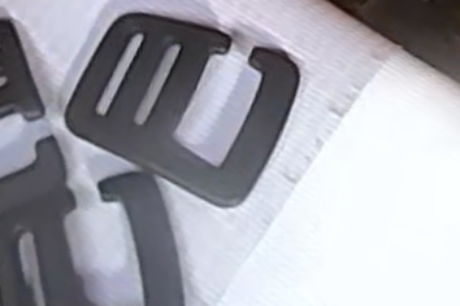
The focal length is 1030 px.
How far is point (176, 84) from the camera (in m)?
0.207
